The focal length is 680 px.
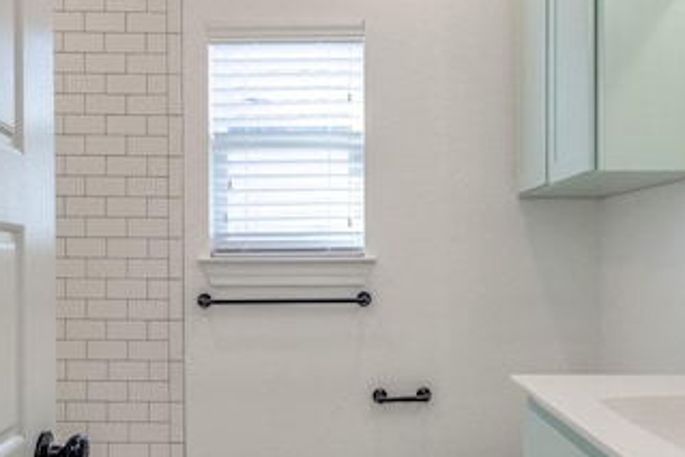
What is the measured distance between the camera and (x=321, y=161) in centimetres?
248

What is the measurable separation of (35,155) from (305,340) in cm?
156

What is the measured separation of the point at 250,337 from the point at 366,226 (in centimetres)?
58

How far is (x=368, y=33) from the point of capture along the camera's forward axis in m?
2.50

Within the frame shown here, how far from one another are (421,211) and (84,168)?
122cm

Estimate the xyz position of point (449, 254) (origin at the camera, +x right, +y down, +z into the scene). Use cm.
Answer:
(39, 10, 247)

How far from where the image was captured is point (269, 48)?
2489 mm

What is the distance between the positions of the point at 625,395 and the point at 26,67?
1269 mm

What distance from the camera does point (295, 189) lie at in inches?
97.4

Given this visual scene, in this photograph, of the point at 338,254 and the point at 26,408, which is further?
the point at 338,254

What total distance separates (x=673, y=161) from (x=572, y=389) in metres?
0.68

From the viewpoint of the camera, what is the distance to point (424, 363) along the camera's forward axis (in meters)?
2.45

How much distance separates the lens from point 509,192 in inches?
98.0

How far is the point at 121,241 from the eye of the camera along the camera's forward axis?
2442 mm

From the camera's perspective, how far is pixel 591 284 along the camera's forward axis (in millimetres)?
2466

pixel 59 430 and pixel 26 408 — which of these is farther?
pixel 59 430

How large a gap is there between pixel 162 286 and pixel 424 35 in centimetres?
131

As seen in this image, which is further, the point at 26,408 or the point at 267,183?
the point at 267,183

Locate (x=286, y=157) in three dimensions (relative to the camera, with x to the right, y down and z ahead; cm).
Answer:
(-20, -25, 248)

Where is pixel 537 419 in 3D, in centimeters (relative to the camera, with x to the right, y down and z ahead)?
(43, 42, 147)

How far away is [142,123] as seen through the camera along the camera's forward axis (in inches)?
96.9
